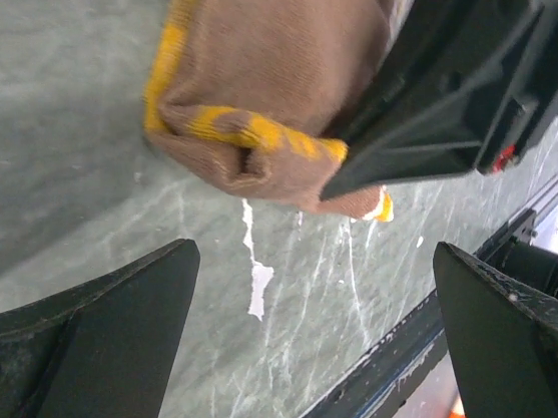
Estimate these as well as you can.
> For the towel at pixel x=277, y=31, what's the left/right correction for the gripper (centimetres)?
left 1.6 cm
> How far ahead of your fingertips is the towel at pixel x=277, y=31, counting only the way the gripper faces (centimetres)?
8.1 cm
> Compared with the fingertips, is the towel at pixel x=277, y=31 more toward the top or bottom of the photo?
top
